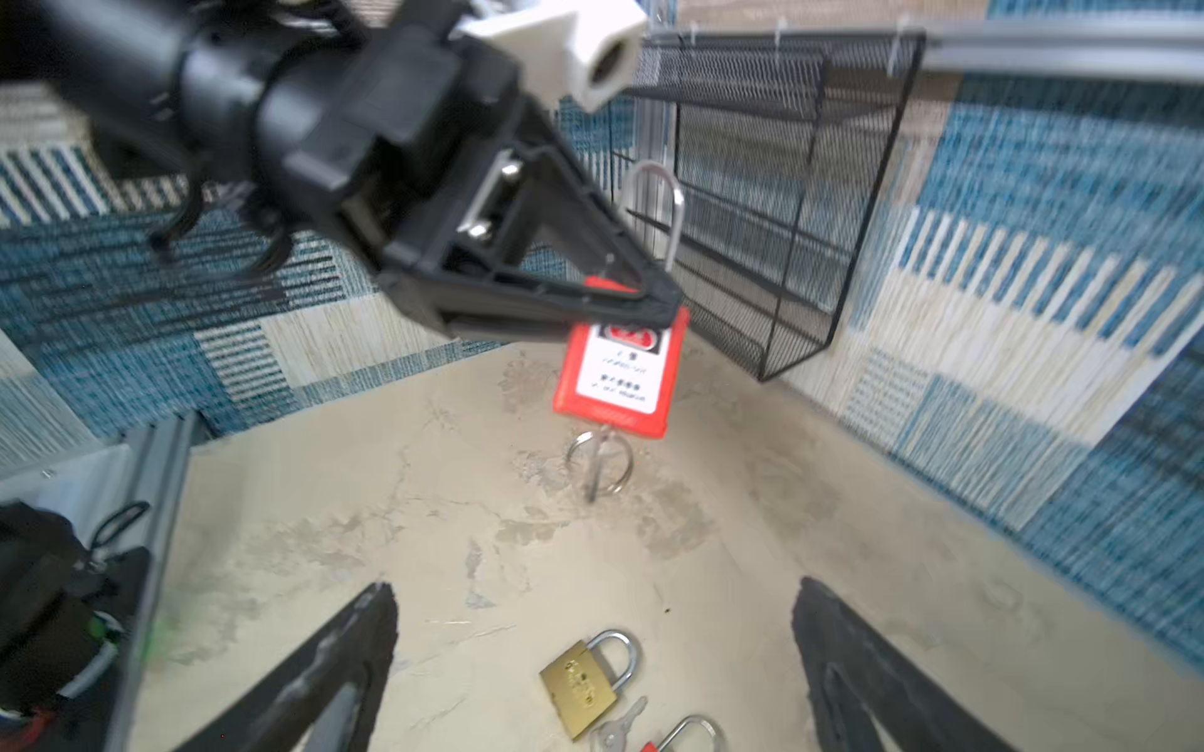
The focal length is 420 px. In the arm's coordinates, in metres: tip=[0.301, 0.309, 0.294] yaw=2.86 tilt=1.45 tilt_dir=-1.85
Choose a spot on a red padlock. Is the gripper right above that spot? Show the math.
Red padlock: at (614, 380)
Where the gripper would land: below the picture
Error right in the picture ≈ 0.007 m
Error up in the picture ≈ 0.065 m
Picture right, in the arm's axes = (cos(yaw), sin(yaw)) = (cos(2.86), sin(2.86)) = (-0.961, 0.278)
Picture up, in the arm's axes = (-sin(yaw), cos(yaw)) = (-0.278, -0.961)
Move = error right × picture right + error up × picture up = 0.007 × (-0.961, 0.278) + 0.065 × (-0.278, -0.961) = (-0.025, -0.061) m
Goal = tip + move = (0.301, 0.309) + (-0.025, -0.061) = (0.276, 0.248) m
Distance to move = √((-0.025)² + (-0.061)²) = 0.066 m
Lined up (within 0.02 m)? 0.066 ≥ 0.02, so no
